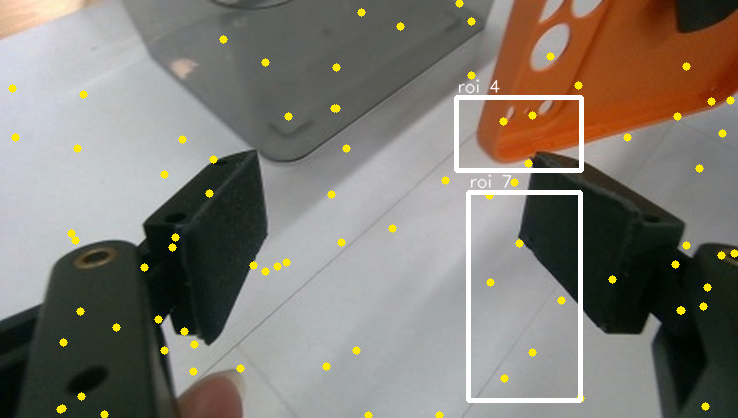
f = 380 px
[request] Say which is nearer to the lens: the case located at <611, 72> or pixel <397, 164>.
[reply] case located at <611, 72>
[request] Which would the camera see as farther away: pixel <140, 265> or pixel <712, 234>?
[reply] pixel <712, 234>
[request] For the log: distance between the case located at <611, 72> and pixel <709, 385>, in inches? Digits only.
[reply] 5.3
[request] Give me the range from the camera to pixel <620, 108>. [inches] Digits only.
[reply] 6.7
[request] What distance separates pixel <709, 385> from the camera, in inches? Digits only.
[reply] 2.2
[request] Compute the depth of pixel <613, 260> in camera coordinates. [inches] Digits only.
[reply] 3.0
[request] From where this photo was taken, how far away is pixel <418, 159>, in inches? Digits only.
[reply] 9.2
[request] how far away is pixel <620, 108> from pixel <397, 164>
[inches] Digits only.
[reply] 4.6
